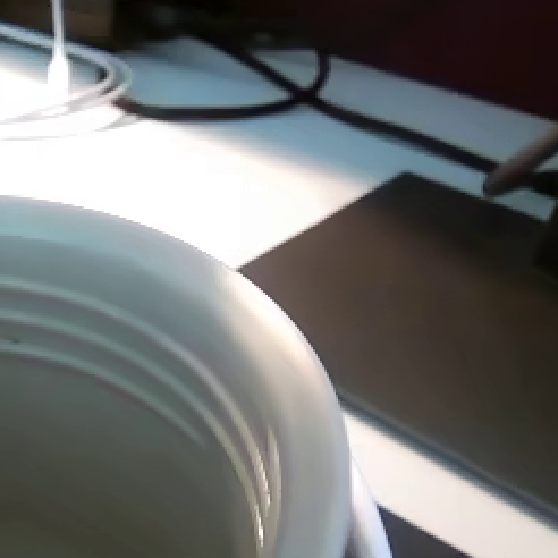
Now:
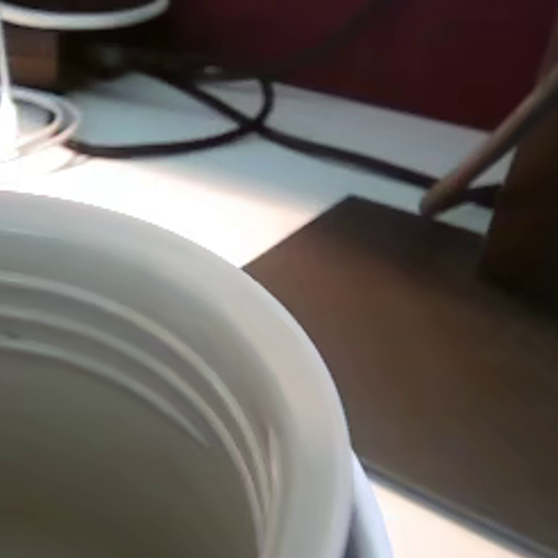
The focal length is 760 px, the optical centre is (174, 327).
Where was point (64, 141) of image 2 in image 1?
[115, 99]
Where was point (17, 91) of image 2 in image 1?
[70, 47]
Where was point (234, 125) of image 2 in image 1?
[286, 95]
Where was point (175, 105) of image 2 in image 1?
[227, 71]
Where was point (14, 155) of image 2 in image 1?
[64, 110]
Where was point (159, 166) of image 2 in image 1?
[209, 132]
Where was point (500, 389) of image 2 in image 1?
[555, 377]
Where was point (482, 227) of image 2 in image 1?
[543, 214]
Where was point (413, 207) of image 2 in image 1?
[474, 188]
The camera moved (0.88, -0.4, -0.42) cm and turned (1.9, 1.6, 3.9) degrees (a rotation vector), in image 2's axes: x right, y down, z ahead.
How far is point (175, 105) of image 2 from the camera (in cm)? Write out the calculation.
In image 1: (227, 71)
Lens distortion: small
With the camera's turn undone = (227, 71) rotated by (-1.9, -1.6, -3.9) degrees = (189, 97)
Parallax in x = 189 - 175 = 14 px
Pixels from centre = 189 - 174 = 15 px
Depth = (focal length * move right - pixels from centre * move ahead) / parallax = (760 * 0.88 - 15 * (-0.42)) / 14 = (668.8 - (-6.3)) / 14 = 675.1 / 14 = 48.2 cm
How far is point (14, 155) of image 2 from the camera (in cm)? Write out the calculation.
In image 1: (64, 110)
Lens distortion: small
With the camera's turn undone = (64, 110) rotated by (-1.9, -1.6, -3.9) degrees = (30, 145)
Parallax in x = 30 - 14 = 16 px
Pixels from centre = 30 - 174 = -144 px
Depth = (focal length * move right - pixels from centre * move ahead) / parallax = (760 * 0.88 - (-144) * (-0.42)) / 16 = (668.8 - 60.48) / 16 = 608.32 / 16 = 38.0 cm
